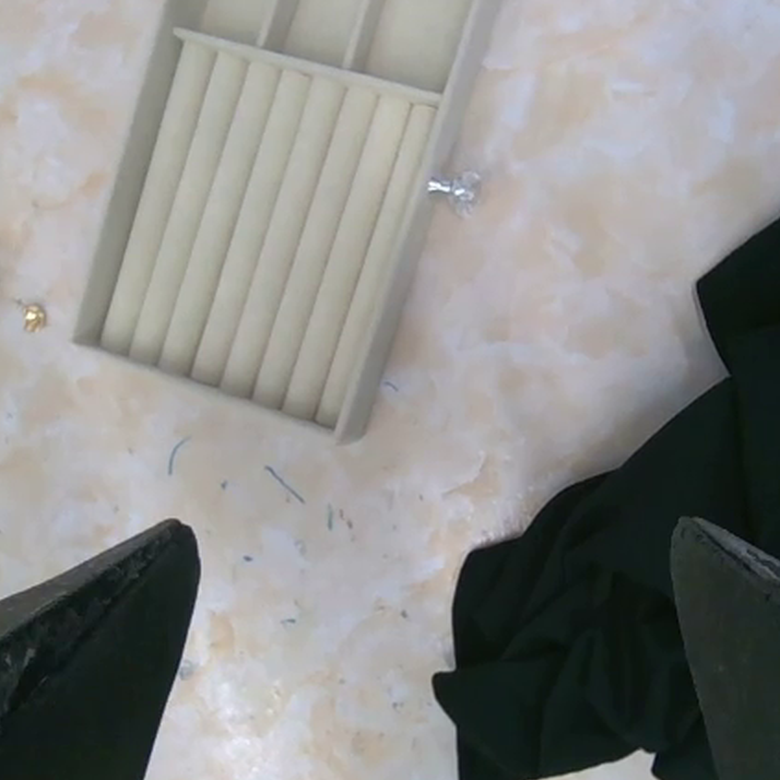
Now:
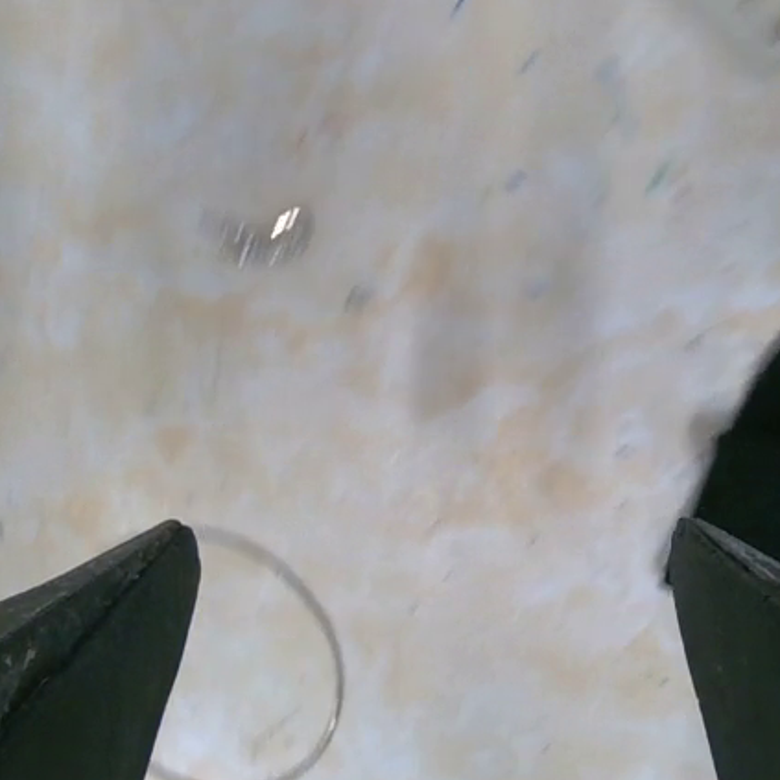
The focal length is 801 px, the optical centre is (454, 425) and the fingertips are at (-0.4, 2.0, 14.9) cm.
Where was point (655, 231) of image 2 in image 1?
[345, 553]
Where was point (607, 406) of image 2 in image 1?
[372, 678]
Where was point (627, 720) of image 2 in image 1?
out of view
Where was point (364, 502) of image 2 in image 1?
out of view
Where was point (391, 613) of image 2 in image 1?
out of view
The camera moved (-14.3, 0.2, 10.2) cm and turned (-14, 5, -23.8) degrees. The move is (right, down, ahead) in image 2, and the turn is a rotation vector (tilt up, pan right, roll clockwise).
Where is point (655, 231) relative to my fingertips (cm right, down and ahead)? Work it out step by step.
In image 1: (345, 553)
Lens distortion: small
With the camera's turn undone = (345, 553) rotated by (14, -5, 23.8) degrees = (272, 292)
Parallax in x = 272 - 655 = -383 px
Pixels from centre = 272 - 454 = -182 px
Depth = (focal length · move right - pixels from centre · move ahead) / parallax = (801 · (-14.3) - (-182) · 10.2) / (-383) = (-11454.3 - (-1856.4)) / (-383) = -9597.9 / (-383) = 25.1 cm
Right of the camera = (x - centre x) · depth / focal length = (655 - 454) · 25.1 / 801 = 6.3 cm
Down from the camera = (y - centre y) · depth / focal length = (231 - 425) · 25.1 / 801 = -6.1 cm
Offset = (right, down, depth) - fingertips = (6.3, -6.1, 25.1) - (-0.4, 2.0, 14.9) = (6.7, -8.1, 10.2) cm
Would closing now pinch that exact spot? no
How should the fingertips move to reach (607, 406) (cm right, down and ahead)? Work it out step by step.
In image 1: (372, 678)
Lens distortion: small
With the camera's turn undone = (372, 678) rotated by (14, -5, 23.8) degrees = (253, 415)
Parallax in x = 253 - 607 = -354 px
Pixels from centre = 253 - 454 = -201 px
Depth = (focal length · move right - pixels from centre · move ahead) / parallax = (801 · (-14.3) - (-201) · 10.2) / (-354) = (-11454.3 - (-2050.2)) / (-354) = -9404.1 / (-354) = 26.6 cm
Right of the camera = (x - centre x) · depth / focal length = (607 - 454) · 26.6 / 801 = 5.1 cm
Down from the camera = (y - centre y) · depth / focal length = (406 - 425) · 26.6 / 801 = -0.6 cm
Offset = (right, down, depth) - fingertips = (5.1, -0.6, 26.6) - (-0.4, 2.0, 14.9) = (5.5, -2.6, 11.7) cm
Would closing now pinch that exact spot? no
